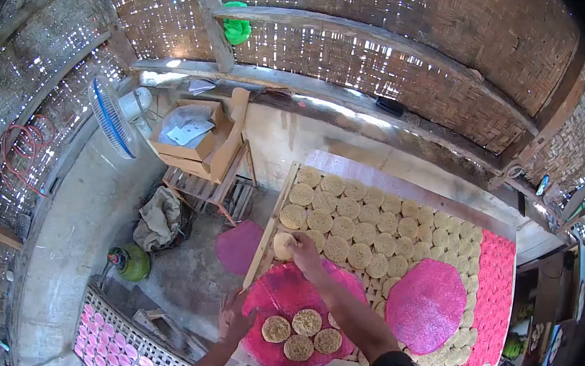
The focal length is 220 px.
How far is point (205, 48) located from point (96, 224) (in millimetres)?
1145

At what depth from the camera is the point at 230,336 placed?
1.342 ft

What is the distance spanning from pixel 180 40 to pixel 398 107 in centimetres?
95.6

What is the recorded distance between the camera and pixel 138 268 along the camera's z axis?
1.019m

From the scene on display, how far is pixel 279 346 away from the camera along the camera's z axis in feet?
1.587

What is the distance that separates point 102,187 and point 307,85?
47.52 inches

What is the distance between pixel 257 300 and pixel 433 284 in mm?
565

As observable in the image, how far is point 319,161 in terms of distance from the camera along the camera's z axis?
81.2 cm

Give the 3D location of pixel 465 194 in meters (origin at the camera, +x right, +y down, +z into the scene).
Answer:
(0.797, 0.052, 0.789)

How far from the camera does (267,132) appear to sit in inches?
39.82

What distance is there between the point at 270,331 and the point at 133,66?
129.7 centimetres

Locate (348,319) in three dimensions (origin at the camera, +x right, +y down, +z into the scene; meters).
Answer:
(0.120, 0.275, 0.383)

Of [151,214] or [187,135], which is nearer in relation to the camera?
[187,135]

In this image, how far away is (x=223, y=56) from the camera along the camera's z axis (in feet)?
2.373

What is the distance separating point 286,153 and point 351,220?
1.760 ft

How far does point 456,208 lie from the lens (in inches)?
28.36

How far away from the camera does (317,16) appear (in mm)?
525

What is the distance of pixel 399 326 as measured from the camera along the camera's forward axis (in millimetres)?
512

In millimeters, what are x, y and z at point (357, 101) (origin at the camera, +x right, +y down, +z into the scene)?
(242, -294, 749)

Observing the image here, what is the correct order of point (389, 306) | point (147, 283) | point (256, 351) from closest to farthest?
point (256, 351)
point (389, 306)
point (147, 283)

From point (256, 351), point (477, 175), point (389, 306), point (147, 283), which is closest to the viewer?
point (256, 351)

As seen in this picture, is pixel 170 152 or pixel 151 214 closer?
pixel 170 152

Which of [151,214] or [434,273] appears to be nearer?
[434,273]
